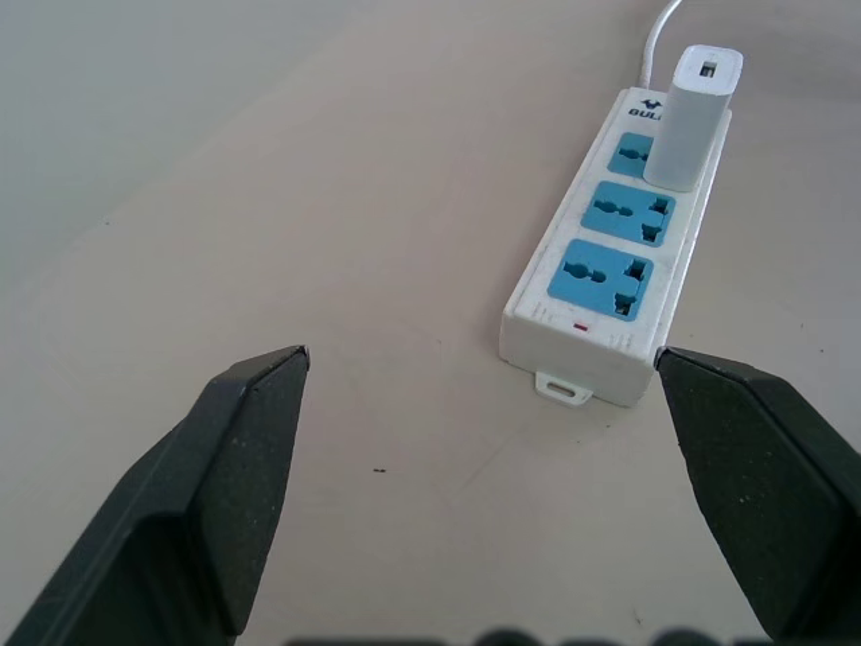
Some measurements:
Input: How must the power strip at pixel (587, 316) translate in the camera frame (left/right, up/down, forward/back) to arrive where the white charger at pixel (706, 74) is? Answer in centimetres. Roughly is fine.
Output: 5cm right / 10cm up / 1cm forward
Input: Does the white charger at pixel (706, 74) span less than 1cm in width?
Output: no
